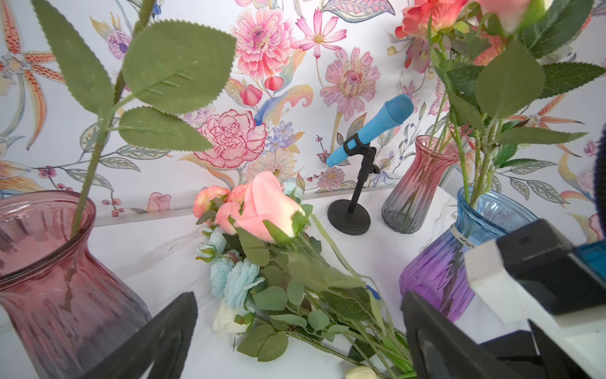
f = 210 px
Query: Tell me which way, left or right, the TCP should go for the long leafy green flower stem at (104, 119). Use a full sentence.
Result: To center on the long leafy green flower stem at (104, 119), the arm must translate left.
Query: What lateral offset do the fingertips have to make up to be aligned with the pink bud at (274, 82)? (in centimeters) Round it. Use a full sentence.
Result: The lateral shift required before the jaws line up with the pink bud at (274, 82) is 5cm left.
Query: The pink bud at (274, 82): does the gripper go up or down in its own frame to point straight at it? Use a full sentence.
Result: For pointing at the pink bud at (274, 82), the required vertical shift in the gripper's frame is up.
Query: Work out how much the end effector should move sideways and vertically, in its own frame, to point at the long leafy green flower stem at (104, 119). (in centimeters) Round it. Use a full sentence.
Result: The alignment correction needed for the long leafy green flower stem at (104, 119) in the gripper's frame is 12cm left and 6cm up.
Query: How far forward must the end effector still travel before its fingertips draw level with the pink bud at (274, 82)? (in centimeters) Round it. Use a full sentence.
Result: The approach-axis offset between the TCP and the pink bud at (274, 82) is 41cm.
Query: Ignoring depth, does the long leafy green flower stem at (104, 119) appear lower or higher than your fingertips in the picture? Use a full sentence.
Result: In the picture, the long leafy green flower stem at (104, 119) appears higher than the fingertips.
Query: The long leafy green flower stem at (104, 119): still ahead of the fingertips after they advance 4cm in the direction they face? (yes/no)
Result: yes
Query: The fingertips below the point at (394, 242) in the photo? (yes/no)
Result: Yes.
